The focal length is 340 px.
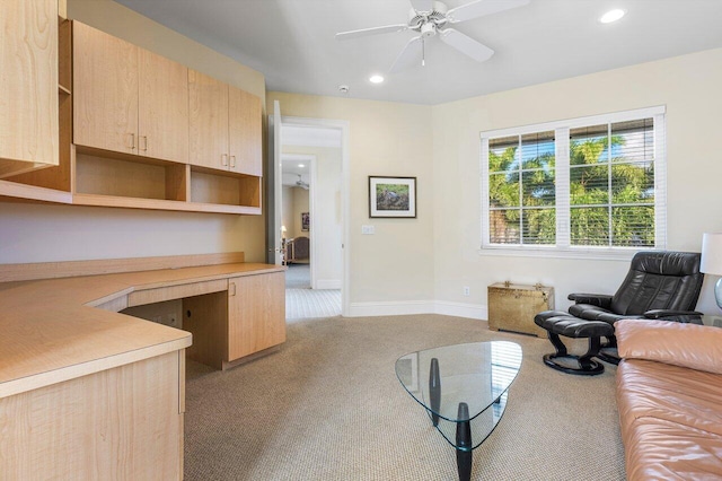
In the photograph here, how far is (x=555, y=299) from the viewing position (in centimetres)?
369

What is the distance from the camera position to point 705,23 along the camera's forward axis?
2605mm

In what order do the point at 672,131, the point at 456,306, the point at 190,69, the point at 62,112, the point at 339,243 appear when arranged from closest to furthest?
the point at 62,112 < the point at 190,69 < the point at 672,131 < the point at 456,306 < the point at 339,243

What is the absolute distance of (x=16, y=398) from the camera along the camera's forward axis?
27.9 inches

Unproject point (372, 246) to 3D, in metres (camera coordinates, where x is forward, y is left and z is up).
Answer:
(4.25, -0.15, -0.08)

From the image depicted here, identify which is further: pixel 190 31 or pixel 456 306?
pixel 456 306

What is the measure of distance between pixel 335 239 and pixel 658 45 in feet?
16.5

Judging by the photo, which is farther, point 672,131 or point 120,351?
point 672,131

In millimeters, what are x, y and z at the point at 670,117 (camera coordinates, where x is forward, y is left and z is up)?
(3193, -2929, 1158)

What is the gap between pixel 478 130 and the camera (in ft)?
13.4

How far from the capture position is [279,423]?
189cm

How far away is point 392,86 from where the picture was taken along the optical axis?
12.3 feet

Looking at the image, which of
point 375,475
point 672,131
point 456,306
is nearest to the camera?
point 375,475

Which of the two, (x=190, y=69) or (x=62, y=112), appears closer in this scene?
(x=62, y=112)

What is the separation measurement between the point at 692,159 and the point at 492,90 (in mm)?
1992

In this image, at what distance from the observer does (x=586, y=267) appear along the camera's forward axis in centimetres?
352

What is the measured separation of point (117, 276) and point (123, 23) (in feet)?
5.97

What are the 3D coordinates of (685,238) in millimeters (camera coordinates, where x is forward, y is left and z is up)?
(3121, -2999, 16)

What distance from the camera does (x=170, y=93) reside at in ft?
7.99

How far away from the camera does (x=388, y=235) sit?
4.29 m

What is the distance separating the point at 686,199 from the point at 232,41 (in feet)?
14.1

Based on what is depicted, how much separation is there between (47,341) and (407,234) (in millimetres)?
3721

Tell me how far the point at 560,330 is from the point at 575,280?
136 cm
